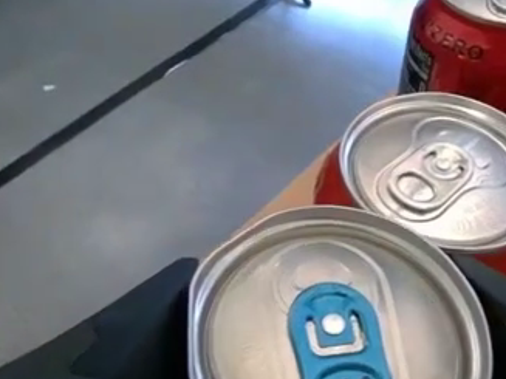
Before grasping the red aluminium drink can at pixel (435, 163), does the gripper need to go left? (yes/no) No
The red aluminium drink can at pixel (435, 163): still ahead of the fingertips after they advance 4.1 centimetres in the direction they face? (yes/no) No
